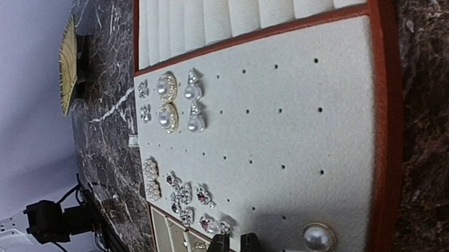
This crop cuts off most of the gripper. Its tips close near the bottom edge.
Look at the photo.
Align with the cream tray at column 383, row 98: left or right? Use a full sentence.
To line up with the cream tray at column 383, row 98, the gripper must shift right.

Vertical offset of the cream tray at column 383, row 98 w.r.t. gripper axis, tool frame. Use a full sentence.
The up/down offset of the cream tray at column 383, row 98 from the tool axis, in the gripper's frame, is 2.6 in up.

